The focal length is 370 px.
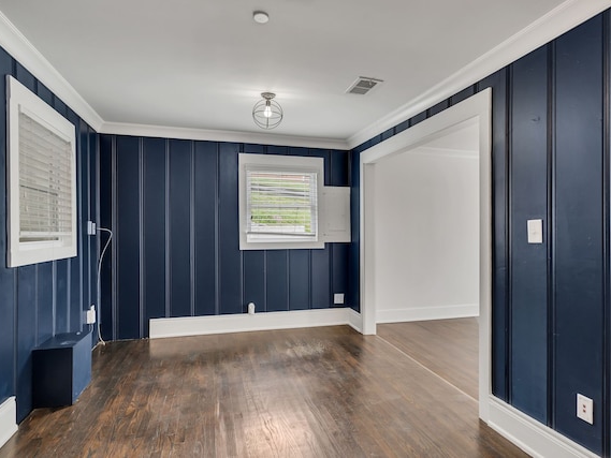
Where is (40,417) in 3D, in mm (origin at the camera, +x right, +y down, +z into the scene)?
(-1800, 1284, 2524)

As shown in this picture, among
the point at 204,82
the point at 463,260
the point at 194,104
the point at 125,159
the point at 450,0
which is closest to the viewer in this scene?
the point at 450,0

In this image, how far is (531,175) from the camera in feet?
7.07

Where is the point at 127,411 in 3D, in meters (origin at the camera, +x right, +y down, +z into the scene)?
(-1.26, 1.29, 2.62)

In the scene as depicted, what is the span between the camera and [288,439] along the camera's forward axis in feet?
7.39

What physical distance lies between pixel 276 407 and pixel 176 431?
26.8 inches

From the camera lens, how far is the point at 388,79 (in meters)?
2.90

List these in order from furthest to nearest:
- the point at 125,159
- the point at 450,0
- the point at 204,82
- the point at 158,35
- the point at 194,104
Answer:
1. the point at 125,159
2. the point at 194,104
3. the point at 204,82
4. the point at 158,35
5. the point at 450,0

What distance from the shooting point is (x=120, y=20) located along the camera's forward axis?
210 cm

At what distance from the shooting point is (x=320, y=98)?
3.32m

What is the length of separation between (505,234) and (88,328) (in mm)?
3903

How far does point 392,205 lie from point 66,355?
13.4 feet

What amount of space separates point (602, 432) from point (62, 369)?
3.29m

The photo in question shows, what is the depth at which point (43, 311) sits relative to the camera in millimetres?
2743

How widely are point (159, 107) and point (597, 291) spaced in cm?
373

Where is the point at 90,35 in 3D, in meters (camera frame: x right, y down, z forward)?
(-1.31, -1.18, 2.27)

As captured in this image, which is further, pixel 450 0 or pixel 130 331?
pixel 130 331

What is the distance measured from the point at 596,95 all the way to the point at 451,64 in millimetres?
1044

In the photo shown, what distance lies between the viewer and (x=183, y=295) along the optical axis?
443cm

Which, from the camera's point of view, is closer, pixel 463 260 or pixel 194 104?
pixel 194 104

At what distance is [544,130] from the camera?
207cm

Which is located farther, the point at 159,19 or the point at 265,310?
the point at 265,310

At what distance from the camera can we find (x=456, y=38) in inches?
88.3
